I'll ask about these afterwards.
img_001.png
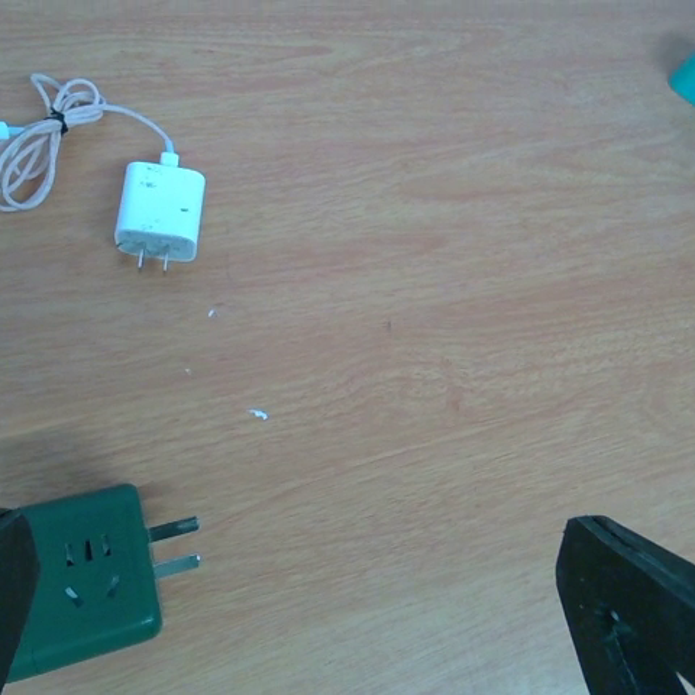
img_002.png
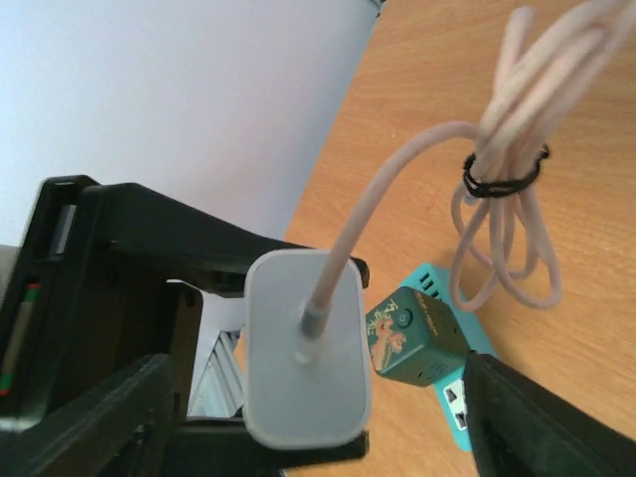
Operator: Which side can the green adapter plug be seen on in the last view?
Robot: right
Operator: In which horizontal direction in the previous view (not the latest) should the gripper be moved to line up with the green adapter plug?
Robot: left
